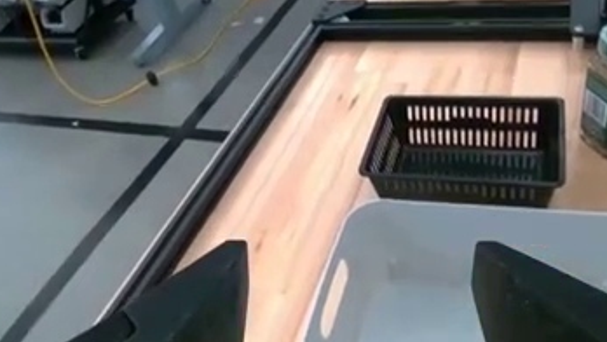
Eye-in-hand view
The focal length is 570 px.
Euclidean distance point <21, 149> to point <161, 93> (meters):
0.6
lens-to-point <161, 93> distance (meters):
2.5
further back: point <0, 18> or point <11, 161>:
point <0, 18>
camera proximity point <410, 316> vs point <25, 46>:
point <410, 316>
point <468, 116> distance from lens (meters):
0.5
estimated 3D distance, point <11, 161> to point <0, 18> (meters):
1.0
